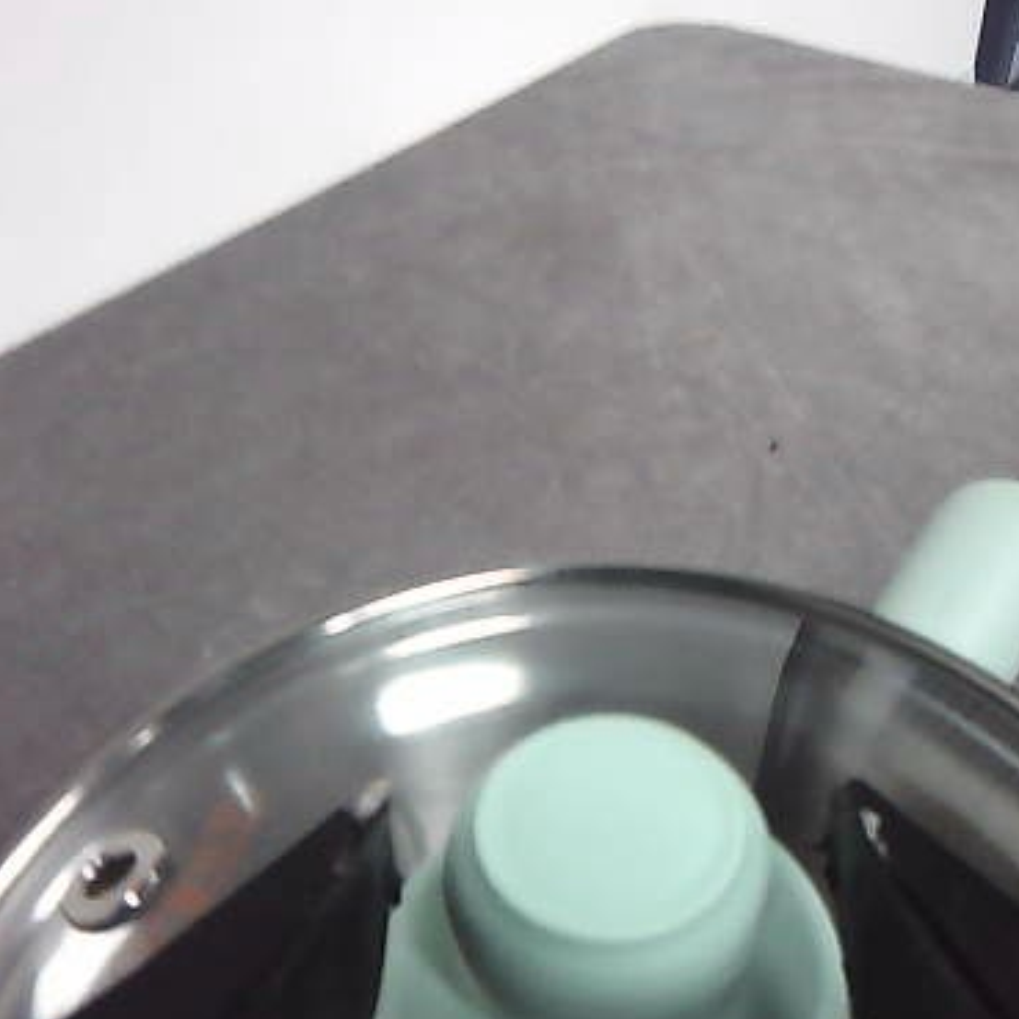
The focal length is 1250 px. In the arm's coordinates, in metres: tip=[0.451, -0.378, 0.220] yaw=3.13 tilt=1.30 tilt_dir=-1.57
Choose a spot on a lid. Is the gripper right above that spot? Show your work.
Lid: at (399, 697)
Going straight down, the gripper lands at: (621, 827)
Gap right in the picture ≈ -0.037 m
Gap up in the picture ≈ 0.064 m
Picture right, in the arm's axes = (cos(yaw), sin(yaw)) = (cos(3.13), sin(3.13)) = (-1.000, 0.012)
Picture up, in the arm's axes = (-sin(yaw), cos(yaw)) = (-0.012, -1.000)
Move = gap right · picture right + gap up · picture up = -0.037 · (-1.000, 0.012) + 0.064 · (-0.012, -1.000) = (0.036, -0.064) m
Goal = tip + move = (0.451, -0.378) + (0.036, -0.064) = (0.487, -0.442) m
Length of the move = √(0.036² + (-0.064)²) = 0.073 m
Lined up (within 0.02 m)? 0.073 ≥ 0.02, so no
